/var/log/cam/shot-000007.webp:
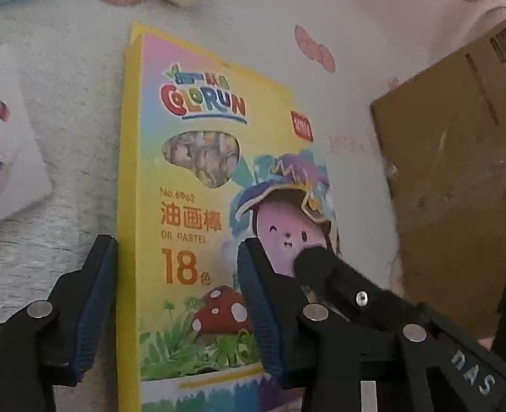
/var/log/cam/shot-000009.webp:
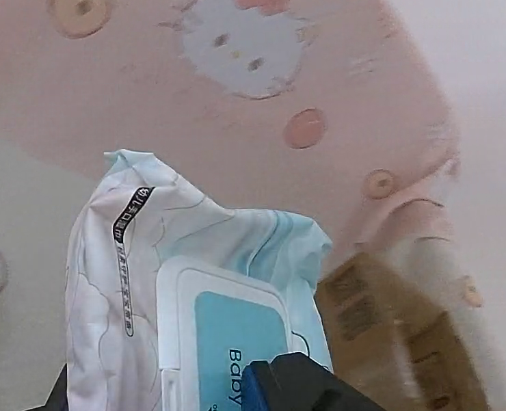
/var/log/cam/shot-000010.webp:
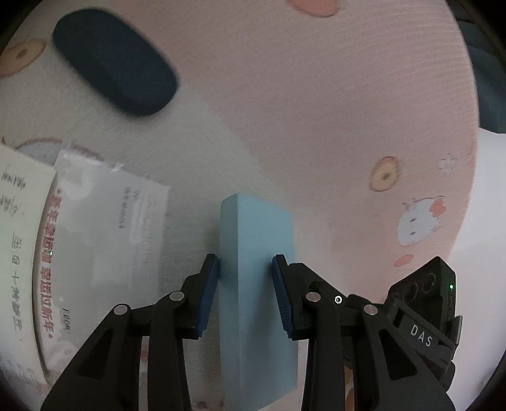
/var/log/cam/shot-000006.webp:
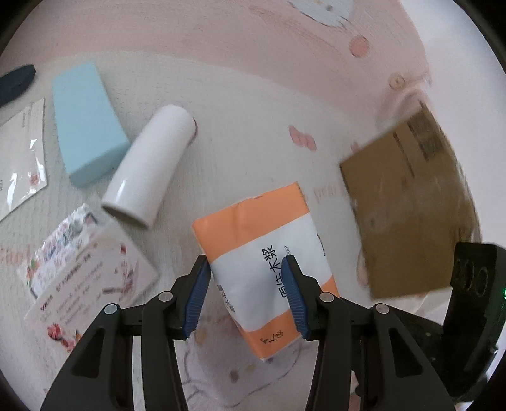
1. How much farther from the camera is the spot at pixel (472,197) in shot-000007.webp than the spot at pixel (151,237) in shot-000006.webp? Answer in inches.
4.1 inches
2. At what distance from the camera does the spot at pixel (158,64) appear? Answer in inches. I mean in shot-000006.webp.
around 7.5 inches
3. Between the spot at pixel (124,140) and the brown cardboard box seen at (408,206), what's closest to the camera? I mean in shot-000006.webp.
the spot at pixel (124,140)
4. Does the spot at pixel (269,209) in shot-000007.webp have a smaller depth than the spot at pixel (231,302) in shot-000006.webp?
no
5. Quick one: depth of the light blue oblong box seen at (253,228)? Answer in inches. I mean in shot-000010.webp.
around 4.9 inches
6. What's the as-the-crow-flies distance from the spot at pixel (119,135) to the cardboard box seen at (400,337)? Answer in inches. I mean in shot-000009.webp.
around 14.0 inches
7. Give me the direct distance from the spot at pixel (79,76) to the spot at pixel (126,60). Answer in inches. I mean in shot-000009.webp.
around 2.1 inches
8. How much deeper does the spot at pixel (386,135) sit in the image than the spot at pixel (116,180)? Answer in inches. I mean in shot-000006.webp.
around 4.3 inches
